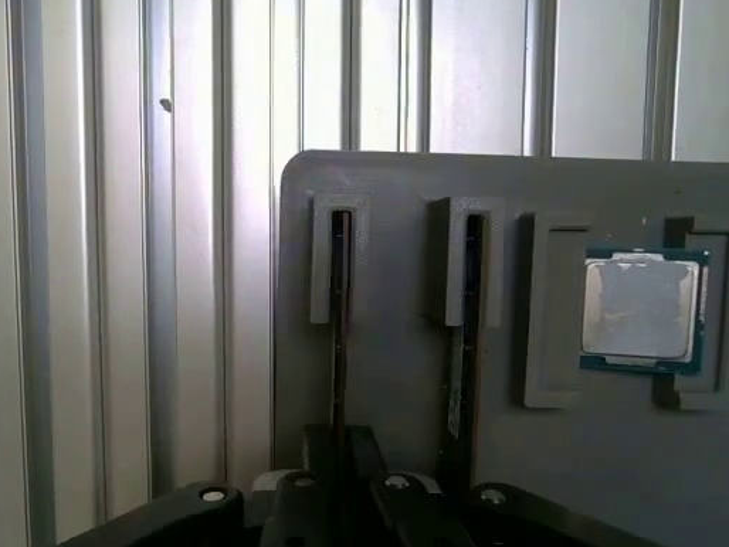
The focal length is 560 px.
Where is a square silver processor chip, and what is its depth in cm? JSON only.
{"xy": [641, 309], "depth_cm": 16.2}
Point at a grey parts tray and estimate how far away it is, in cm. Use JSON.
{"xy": [647, 454], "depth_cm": 17.4}
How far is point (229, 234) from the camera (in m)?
0.174
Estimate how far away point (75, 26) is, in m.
0.168
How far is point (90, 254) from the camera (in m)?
0.174
